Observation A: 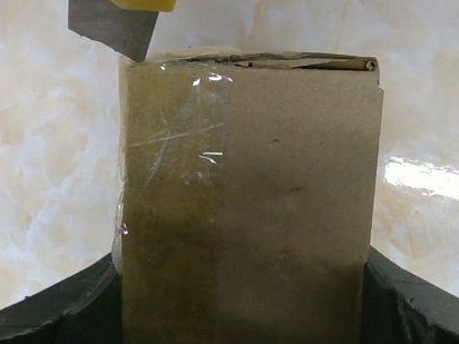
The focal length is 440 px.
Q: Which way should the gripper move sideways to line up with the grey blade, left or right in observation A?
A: left
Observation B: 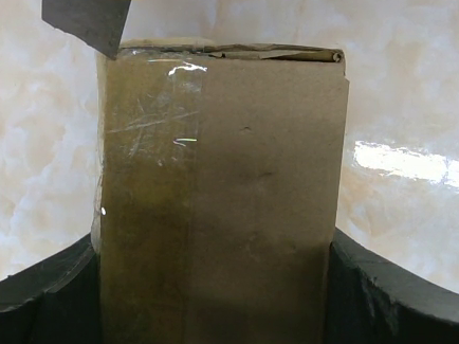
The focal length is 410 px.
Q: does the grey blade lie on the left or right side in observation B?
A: left
